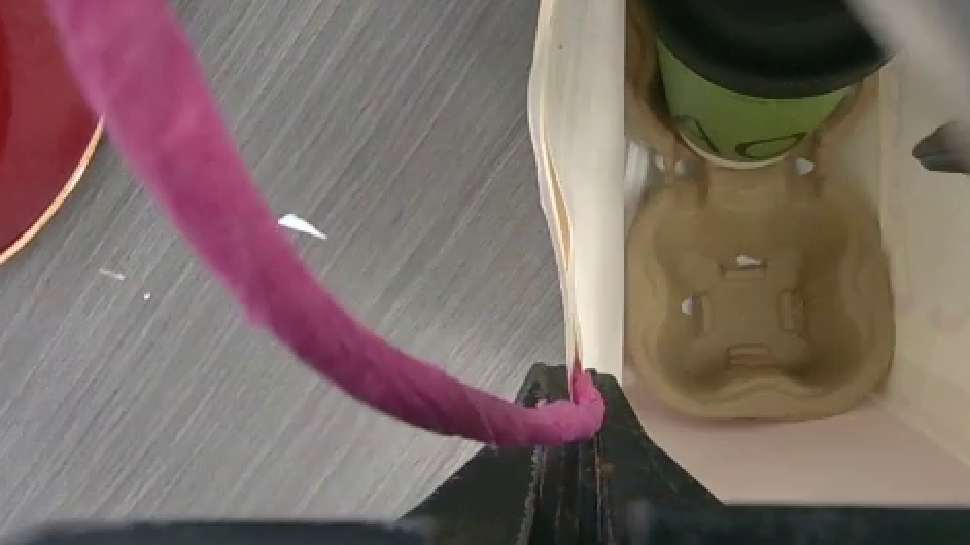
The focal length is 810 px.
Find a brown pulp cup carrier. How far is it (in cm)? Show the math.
Position in the image: (758, 268)
Opposite edges: (647, 198), (863, 198)
Size in the image = 863 − 647 = 216 px
Physical size ≈ 8.8 cm
Distance = focal length × physical size / size in the image = 810 × 8.8 / 216 = 33.0 cm
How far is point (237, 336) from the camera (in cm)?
37.1
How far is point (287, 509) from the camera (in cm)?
38.7
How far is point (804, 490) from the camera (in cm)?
27.9
